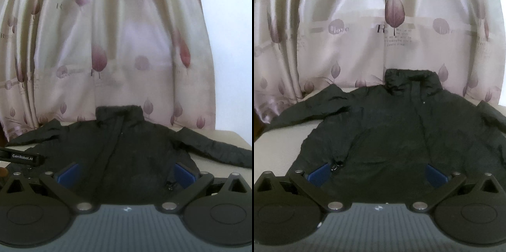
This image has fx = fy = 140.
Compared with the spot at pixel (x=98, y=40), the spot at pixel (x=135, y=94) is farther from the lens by 126 mm.
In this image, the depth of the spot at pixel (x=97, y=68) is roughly 648 mm.
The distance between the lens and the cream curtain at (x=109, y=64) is 651 mm.
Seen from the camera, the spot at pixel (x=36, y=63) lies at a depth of 667 mm.
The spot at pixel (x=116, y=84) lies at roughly 701 mm from the camera.
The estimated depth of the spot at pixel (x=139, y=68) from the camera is 675 mm.
